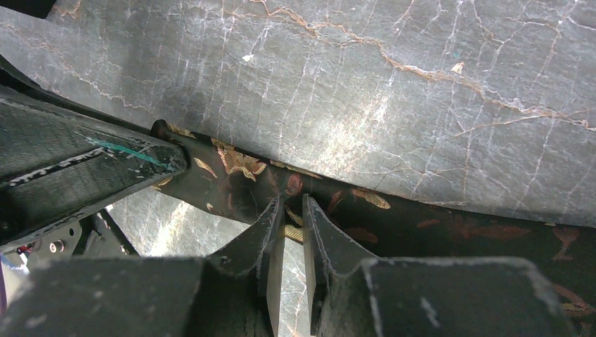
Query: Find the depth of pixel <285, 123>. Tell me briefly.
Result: The depth is 16 cm.
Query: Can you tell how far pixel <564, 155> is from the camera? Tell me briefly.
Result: I'd say 11 cm.
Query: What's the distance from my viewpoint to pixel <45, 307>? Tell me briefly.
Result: It's about 3 cm away.
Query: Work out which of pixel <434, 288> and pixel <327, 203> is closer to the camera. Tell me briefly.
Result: That's pixel <434, 288>.
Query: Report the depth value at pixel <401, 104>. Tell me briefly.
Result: Roughly 14 cm from the viewpoint.
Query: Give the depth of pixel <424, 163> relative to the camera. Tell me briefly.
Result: The depth is 13 cm.
